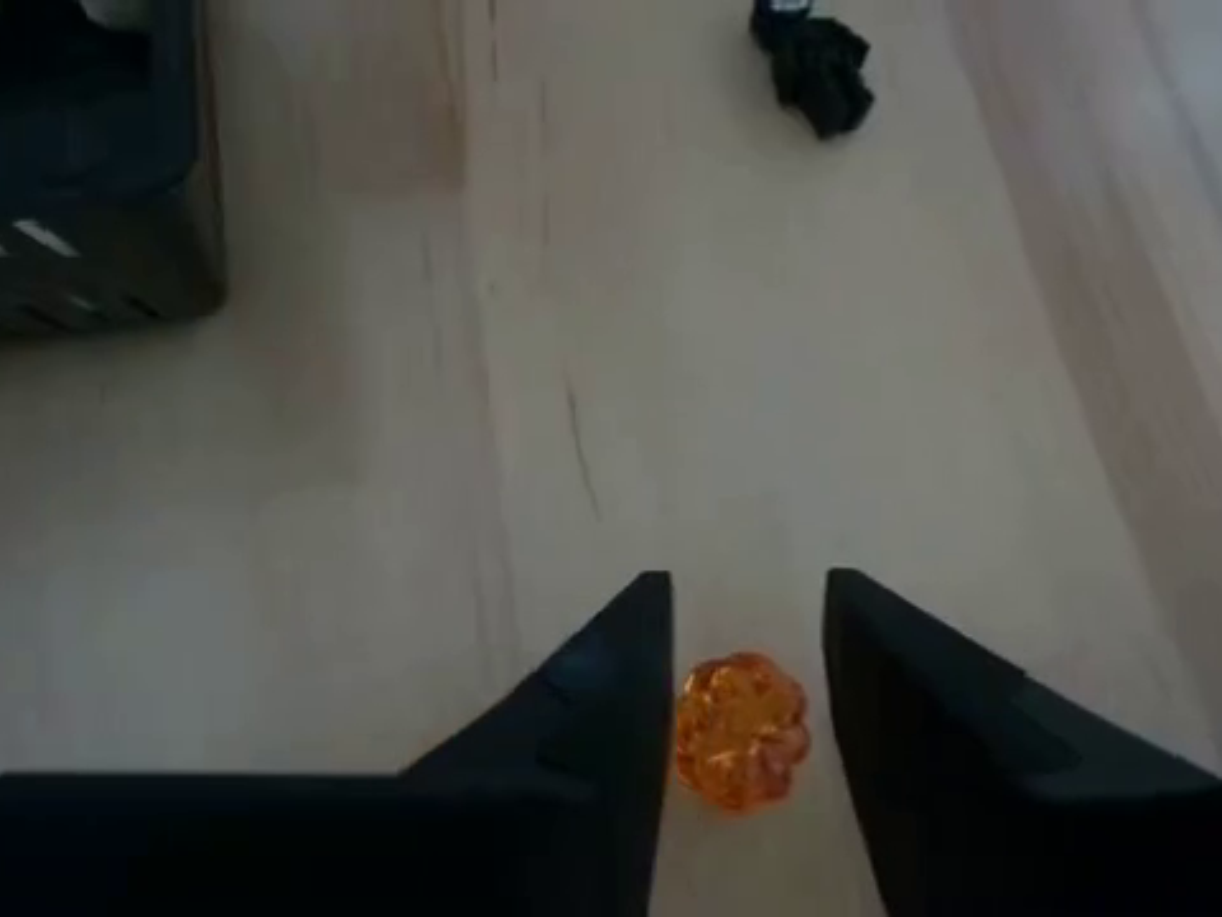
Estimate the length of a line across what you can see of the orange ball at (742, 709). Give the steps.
Real size ≈ 2.2 cm
Endpoints: (742, 653), (742, 811)
Apparent size = 811 − 653 = 158 px
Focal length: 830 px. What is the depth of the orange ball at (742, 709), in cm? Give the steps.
Distance = focal length × real size ÷ apparent size = 830 × 2.2 ÷ 158 = 11.6 cm
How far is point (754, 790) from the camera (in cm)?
11.8
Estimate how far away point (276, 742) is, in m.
0.122
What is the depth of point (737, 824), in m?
0.127
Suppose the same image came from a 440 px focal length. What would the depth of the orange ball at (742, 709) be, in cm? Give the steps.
Distance = focal length × real size ÷ apparent size = 440 × 2.2 ÷ 158 = 6.1 cm
